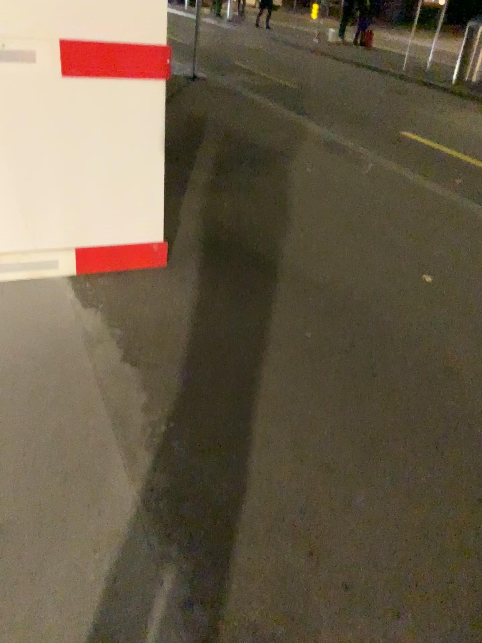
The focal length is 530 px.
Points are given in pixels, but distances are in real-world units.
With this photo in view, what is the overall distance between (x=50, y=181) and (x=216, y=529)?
182 centimetres

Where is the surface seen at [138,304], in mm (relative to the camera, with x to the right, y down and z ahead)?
(-491, -51, 2551)

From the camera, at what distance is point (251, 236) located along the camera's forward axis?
137 inches

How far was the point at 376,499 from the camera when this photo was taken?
68.4 inches

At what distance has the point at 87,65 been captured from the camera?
2348mm

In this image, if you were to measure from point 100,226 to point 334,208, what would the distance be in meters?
2.11

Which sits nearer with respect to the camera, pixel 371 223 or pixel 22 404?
pixel 22 404

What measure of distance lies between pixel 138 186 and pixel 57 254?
0.54 meters

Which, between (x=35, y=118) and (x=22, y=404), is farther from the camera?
(x=35, y=118)

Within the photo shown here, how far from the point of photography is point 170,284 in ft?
9.08

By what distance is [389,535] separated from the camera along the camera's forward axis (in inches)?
64.1

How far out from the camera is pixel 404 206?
449 centimetres

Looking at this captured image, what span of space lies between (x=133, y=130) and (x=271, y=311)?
1.12 m

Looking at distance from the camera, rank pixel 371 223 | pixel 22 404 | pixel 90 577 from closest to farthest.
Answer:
pixel 90 577
pixel 22 404
pixel 371 223

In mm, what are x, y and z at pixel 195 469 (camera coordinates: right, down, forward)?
(-146, 512, 1749)

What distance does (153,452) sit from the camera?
5.85 feet

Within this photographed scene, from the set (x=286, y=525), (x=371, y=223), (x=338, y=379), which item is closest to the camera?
(x=286, y=525)

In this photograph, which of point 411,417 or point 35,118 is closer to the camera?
point 411,417

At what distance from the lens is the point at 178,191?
4230mm

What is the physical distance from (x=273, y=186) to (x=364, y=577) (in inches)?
141

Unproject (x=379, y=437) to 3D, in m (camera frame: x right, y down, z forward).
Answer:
(0.53, 0.46, 2.00)

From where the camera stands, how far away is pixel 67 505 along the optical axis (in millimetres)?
1571

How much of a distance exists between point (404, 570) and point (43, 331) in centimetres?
165
